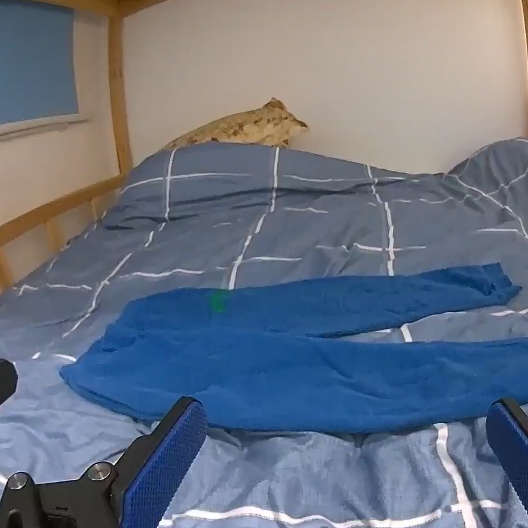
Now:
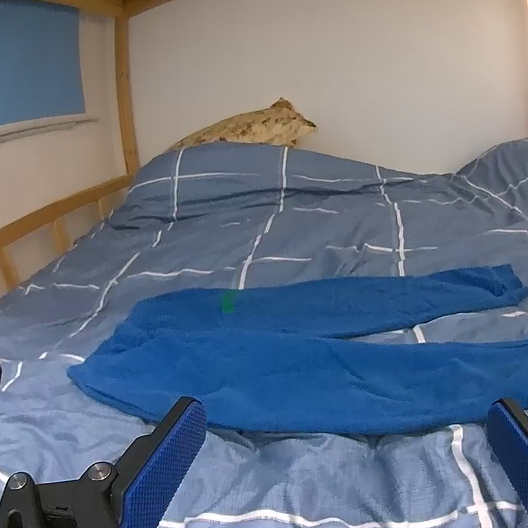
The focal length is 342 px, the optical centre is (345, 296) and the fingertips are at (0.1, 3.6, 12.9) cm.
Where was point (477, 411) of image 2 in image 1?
[464, 409]
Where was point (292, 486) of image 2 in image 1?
[277, 483]
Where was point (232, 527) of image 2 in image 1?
[217, 523]
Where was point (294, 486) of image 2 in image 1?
[278, 484]
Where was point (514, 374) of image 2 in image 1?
[500, 373]
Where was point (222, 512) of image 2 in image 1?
[208, 509]
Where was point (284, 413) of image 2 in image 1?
[271, 411]
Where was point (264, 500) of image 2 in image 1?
[249, 497]
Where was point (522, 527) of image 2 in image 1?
[506, 526]
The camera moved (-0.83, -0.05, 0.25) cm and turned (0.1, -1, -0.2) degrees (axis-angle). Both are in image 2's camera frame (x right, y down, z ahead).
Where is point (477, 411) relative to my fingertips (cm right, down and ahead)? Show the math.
Same point in image 1: (464, 409)
Lens distortion: too large to triangulate
Estimated depth ≈ 27.3 cm
Right of the camera ≈ 11.6 cm
Down from the camera ≈ 10.1 cm
Offset = (right, down, depth) - fingertips = (11.6, 10.1, 27.3) - (0.1, 3.6, 12.9) = (11.5, 6.5, 14.4) cm
Between the fingers? no
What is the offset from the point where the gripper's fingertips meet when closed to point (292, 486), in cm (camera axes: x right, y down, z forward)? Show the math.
Same point in image 1: (277, 483)
Lens distortion: too large to triangulate
Estimated depth ≈ 22.7 cm
Right of the camera ≈ -4.0 cm
Down from the camera ≈ 14.3 cm
Offset = (right, down, depth) - fingertips = (-4.0, 14.3, 22.7) - (0.1, 3.6, 12.9) = (-4.1, 10.7, 9.8) cm
Between the fingers? no
